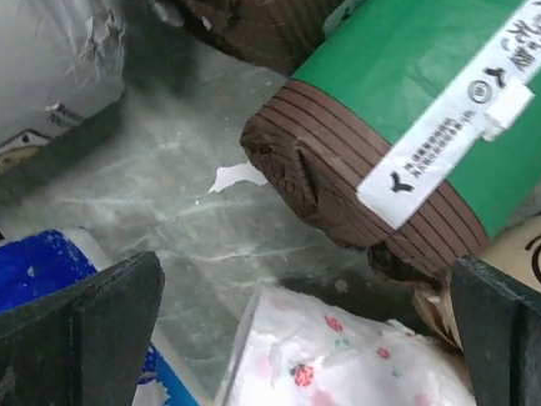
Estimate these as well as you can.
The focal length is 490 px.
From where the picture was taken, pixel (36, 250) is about 20 centimetres away.
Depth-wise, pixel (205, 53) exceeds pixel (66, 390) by 17 centimetres.
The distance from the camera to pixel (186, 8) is 23 centimetres.
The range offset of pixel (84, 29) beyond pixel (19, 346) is 11 centimetres.
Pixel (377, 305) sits 27 centimetres from the camera.
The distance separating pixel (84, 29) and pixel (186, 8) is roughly 5 centimetres.
